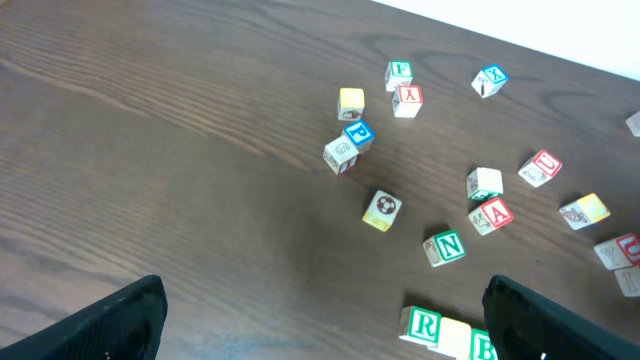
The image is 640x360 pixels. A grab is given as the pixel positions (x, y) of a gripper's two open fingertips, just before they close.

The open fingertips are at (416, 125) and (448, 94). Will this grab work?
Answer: No

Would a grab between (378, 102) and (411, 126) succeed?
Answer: No

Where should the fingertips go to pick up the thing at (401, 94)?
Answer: [[378, 104], [429, 106]]

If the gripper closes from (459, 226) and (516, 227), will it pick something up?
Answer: Yes

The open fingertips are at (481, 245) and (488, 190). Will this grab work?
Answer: No

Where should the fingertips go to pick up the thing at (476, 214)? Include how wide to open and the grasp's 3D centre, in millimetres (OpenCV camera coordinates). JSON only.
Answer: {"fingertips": [[455, 211], [515, 220]], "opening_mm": 74, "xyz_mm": [195, 43, 387]}

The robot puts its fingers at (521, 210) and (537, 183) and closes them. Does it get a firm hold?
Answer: No

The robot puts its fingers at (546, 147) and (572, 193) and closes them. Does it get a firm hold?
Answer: No

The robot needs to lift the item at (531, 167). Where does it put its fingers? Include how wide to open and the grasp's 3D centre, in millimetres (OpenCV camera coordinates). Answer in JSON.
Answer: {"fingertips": [[511, 151], [558, 190]], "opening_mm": 74, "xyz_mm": [278, -12, 422]}

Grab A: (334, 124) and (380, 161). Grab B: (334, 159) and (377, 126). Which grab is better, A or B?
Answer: A

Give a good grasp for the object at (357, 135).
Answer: [[331, 138], [365, 164]]

